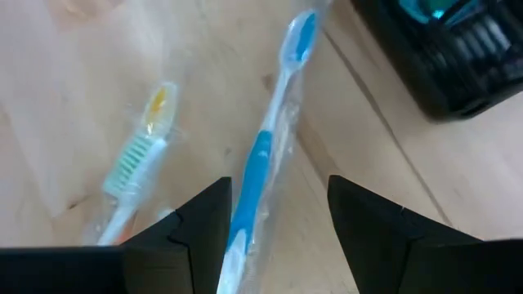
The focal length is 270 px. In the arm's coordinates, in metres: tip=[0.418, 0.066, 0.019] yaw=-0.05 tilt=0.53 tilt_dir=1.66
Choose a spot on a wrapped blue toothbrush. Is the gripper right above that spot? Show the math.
Wrapped blue toothbrush: at (261, 162)
Spot straight below the gripper: (284, 189)
Offset right in the picture ≈ -0.011 m
Offset up in the picture ≈ 0.012 m
Picture right, in the arm's axes = (cos(yaw), sin(yaw)) = (cos(-0.05), sin(-0.05)) = (0.999, -0.050)
Picture up, in the arm's axes = (-sin(yaw), cos(yaw)) = (0.050, 0.999)
Move = offset right × picture right + offset up × picture up = -0.011 × (0.999, -0.050) + 0.012 × (0.050, 0.999) = (-0.010, 0.013) m
Goal = tip + move = (0.418, 0.066) + (-0.010, 0.013) = (0.408, 0.079) m
Distance to move = √((-0.010)² + 0.013²) = 0.016 m
Lined up (within 0.02 m)? 0.016 < 0.02, so yes
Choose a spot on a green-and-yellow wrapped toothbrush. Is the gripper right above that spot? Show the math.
Green-and-yellow wrapped toothbrush: at (136, 162)
Spot straight below the gripper: (284, 189)
Offset right in the picture ≈ -0.076 m
Offset up in the picture ≈ 0.012 m
Picture right, in the arm's axes = (cos(yaw), sin(yaw)) = (cos(-0.05), sin(-0.05)) = (0.999, -0.050)
Picture up, in the arm's axes = (-sin(yaw), cos(yaw)) = (0.050, 0.999)
Move = offset right × picture right + offset up × picture up = -0.076 × (0.999, -0.050) + 0.012 × (0.050, 0.999) = (-0.075, 0.016) m
Goal = tip + move = (0.418, 0.066) + (-0.075, 0.016) = (0.343, 0.082) m
Distance to move = √((-0.075)² + 0.016²) = 0.077 m
Lined up (within 0.02 m)? 0.077 ≥ 0.02, so no
